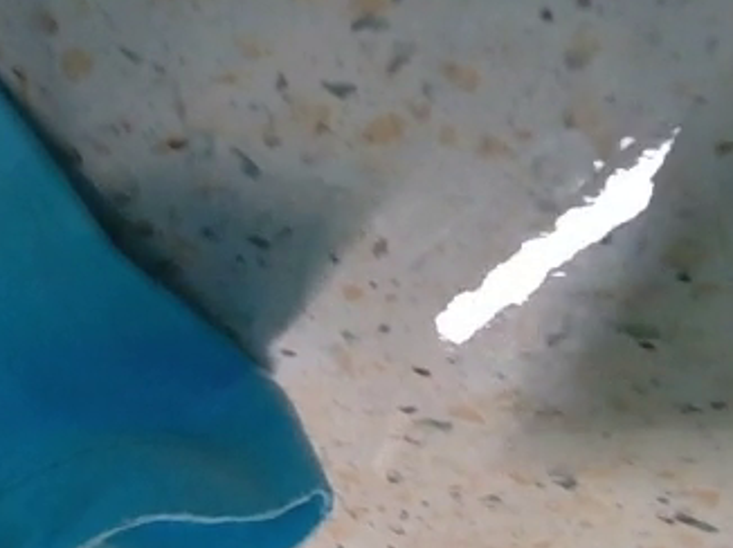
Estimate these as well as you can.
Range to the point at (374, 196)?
Around 8.6 cm
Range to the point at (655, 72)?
Around 7.2 cm
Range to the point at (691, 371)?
Around 9.1 cm
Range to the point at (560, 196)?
Around 8.1 cm
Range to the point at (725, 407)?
Around 9.3 cm
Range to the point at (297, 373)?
Around 10.6 cm
